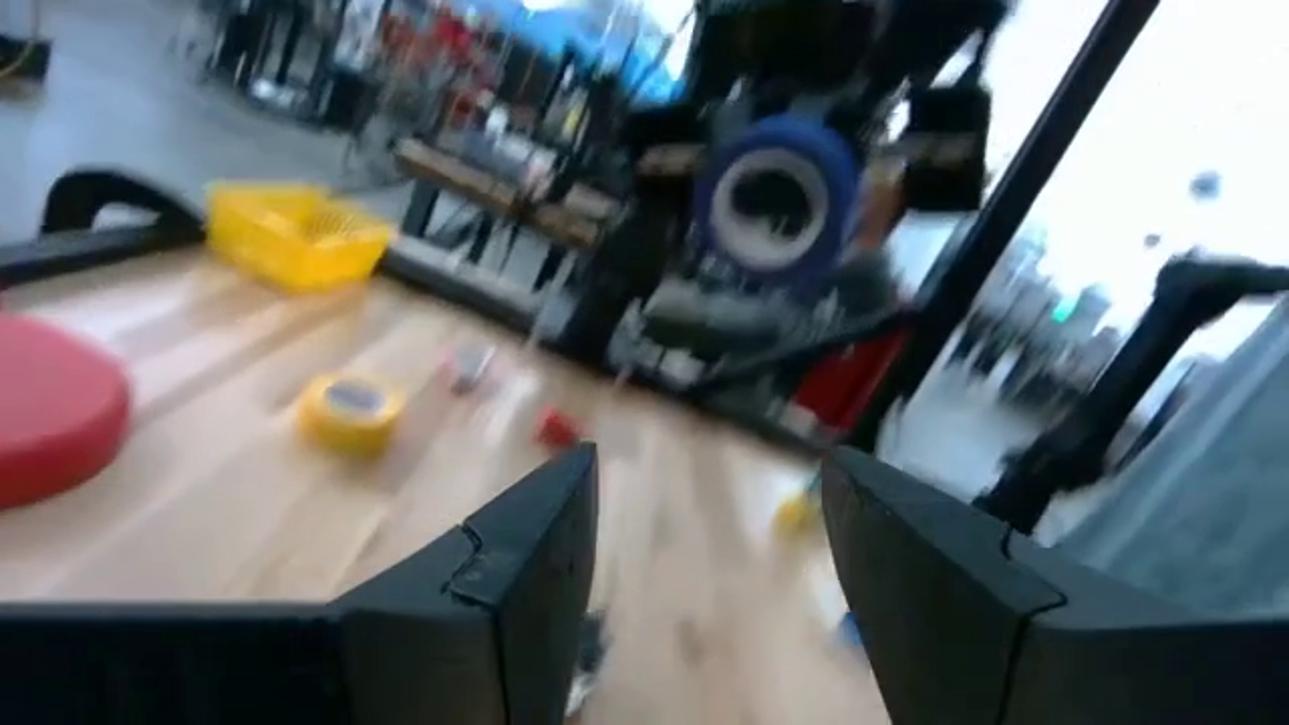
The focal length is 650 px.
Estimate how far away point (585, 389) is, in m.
0.696
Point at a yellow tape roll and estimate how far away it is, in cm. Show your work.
Pixel: (351, 409)
Edge pixels: (303, 399), (393, 429)
Apparent size = √((393 - 303)² + (429 - 399)²) = 95 px
Actual size ≈ 5.7 cm
Distance from the camera = focal length · actual size / apparent size = 650 · 5.7 / 95 = 39.0 cm
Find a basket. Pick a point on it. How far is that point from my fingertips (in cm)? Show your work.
Where the fingertips would meet: at (709, 483), depth ≈ 11.0 cm
Basket: at (293, 234), depth ≈ 57.0 cm
Forward = object depth - fingertip depth = 57.0 - 11.0 = 46.0 cm
Right of the fingertips ≈ -32.3 cm
Down from the fingertips ≈ -13.8 cm
Distance = √(forward² + right² + down²) = √(46.0² + (-32.3)² + (-13.8)²) = 57.9 cm
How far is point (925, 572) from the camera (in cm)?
7.2
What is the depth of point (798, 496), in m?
0.680
